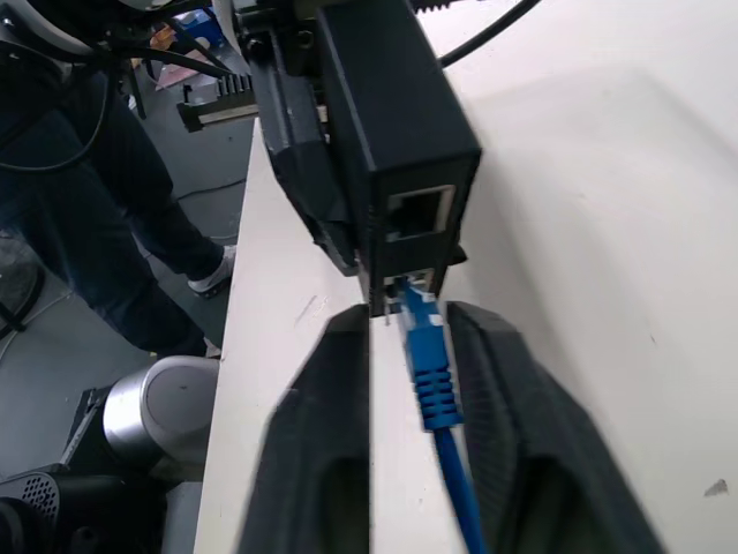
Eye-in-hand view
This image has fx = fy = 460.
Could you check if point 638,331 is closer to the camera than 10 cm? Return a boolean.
false

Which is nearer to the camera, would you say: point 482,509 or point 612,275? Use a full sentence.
Between point 482,509 and point 612,275, the one closer to the camera is point 482,509.

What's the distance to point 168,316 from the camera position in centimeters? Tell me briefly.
The camera is separated from point 168,316 by 92.5 cm.

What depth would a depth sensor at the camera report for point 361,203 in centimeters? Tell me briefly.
The image puts point 361,203 at a depth of 9.4 cm.

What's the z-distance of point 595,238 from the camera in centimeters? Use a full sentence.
As far as I can tell, point 595,238 is 18.5 cm from the camera.

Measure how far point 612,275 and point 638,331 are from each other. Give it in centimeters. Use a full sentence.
The direct distance between point 612,275 and point 638,331 works out to 2.5 cm.

